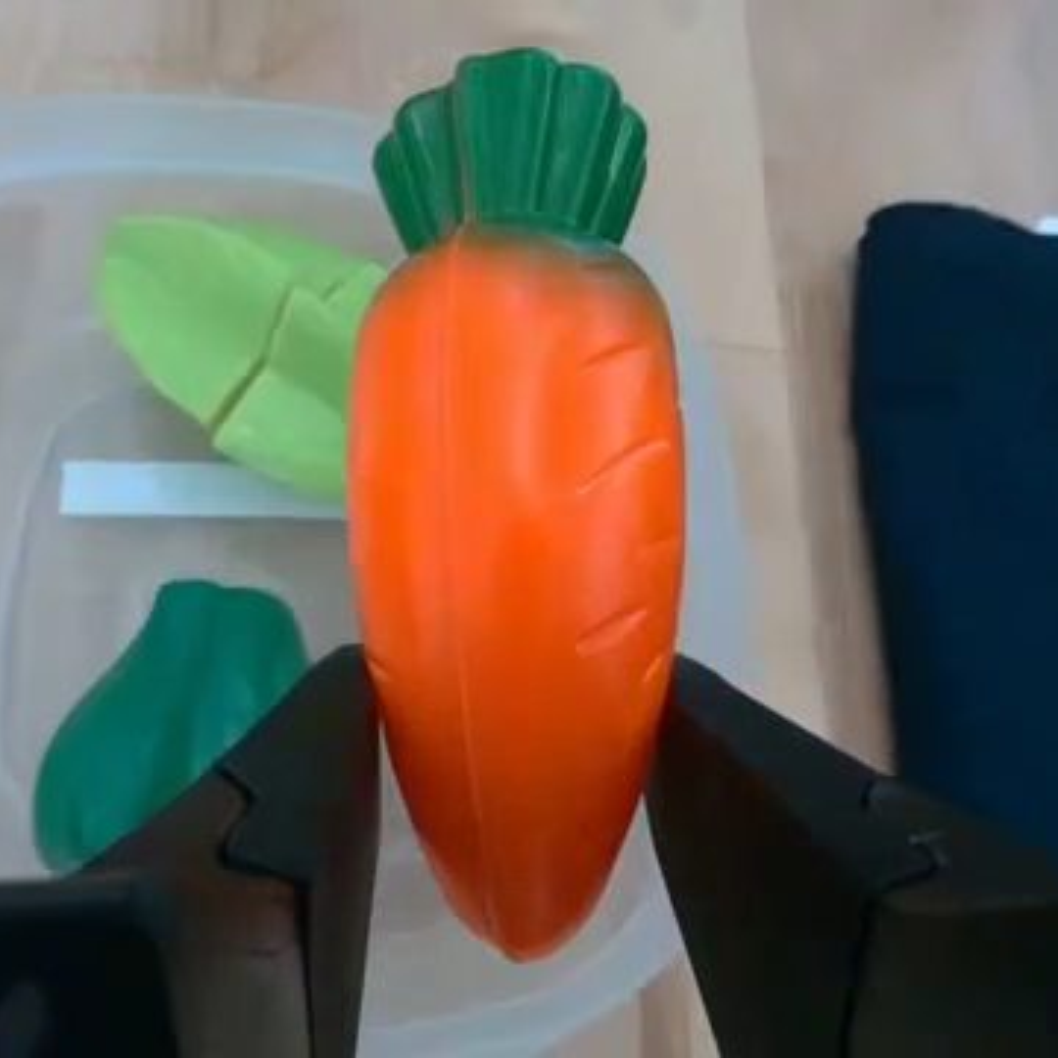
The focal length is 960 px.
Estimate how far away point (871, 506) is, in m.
0.232
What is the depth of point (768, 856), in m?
0.075
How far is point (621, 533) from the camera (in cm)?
9.2
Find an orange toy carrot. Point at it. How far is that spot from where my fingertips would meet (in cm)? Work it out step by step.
Where the fingertips would meet: at (531, 705), depth ≈ 11.0 cm
Orange toy carrot: at (515, 427), depth ≈ 9.0 cm
Forward = object depth − fingertip depth = 9.0 − 11.0 = -2.0 cm
Right of the fingertips ≈ -0.3 cm
Down from the fingertips ≈ -3.0 cm
Straight-line distance = √(forward² + right² + down²) = √((-2.0)² + (-0.3)² + (-3.0)²) = 3.6 cm
